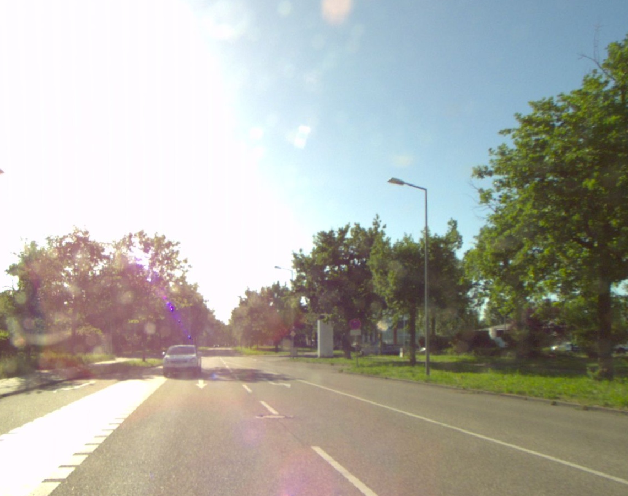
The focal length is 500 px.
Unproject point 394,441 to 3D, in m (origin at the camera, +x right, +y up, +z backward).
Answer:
(1.32, -3.26, -8.53)

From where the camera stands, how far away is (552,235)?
1604cm

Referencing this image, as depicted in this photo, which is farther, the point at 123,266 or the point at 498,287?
the point at 123,266

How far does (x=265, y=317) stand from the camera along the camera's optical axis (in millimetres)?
71816

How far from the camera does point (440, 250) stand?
1123 inches

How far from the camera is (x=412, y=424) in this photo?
1057cm

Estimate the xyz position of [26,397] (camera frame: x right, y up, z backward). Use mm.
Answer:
(-9750, -4896, -14886)

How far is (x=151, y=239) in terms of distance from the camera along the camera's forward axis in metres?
39.9

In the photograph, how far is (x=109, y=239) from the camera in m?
44.3

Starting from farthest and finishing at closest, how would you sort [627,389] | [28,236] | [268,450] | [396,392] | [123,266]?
1. [123,266]
2. [28,236]
3. [396,392]
4. [627,389]
5. [268,450]

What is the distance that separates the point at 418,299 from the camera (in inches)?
1133

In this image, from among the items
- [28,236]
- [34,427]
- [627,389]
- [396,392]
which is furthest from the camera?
[28,236]

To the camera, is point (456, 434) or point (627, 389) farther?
point (627, 389)

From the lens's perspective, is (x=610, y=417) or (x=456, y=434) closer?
(x=456, y=434)

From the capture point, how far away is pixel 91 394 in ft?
51.2

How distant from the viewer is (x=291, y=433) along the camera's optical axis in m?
8.80

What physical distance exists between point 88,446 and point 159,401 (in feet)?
21.7

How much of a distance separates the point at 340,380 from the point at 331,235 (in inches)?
736

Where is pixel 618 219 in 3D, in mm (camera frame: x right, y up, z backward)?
(7517, 490, -15503)

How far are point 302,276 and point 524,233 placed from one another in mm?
30437

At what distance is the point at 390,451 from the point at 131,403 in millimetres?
8501

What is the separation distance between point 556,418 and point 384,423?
4.57m

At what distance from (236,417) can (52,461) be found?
4.76 m
